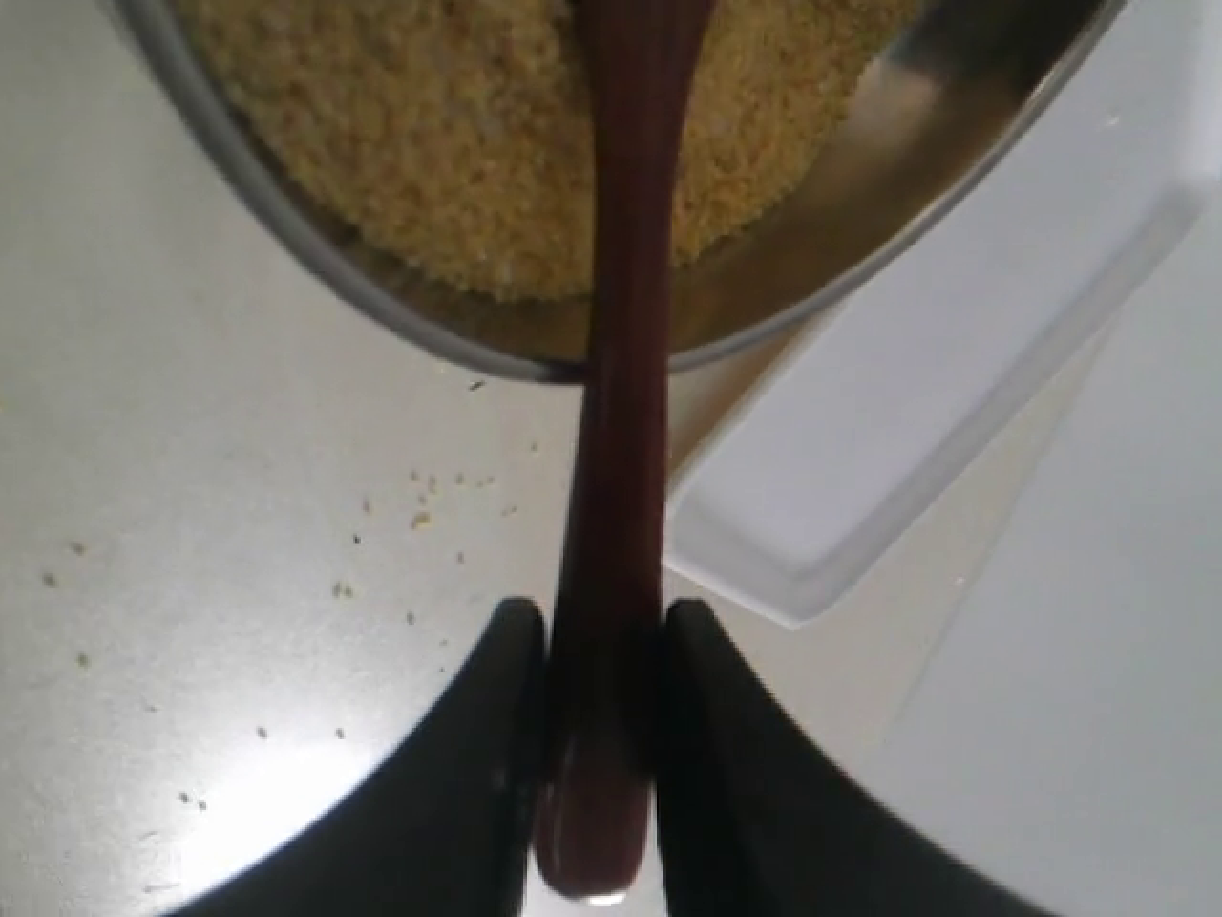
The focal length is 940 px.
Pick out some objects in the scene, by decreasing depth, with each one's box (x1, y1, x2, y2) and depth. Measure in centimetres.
white plastic tray: [666, 0, 1222, 627], 33.7 cm
metal bowl: [107, 0, 1127, 382], 13.6 cm
brown granular food: [178, 0, 924, 300], 9.5 cm

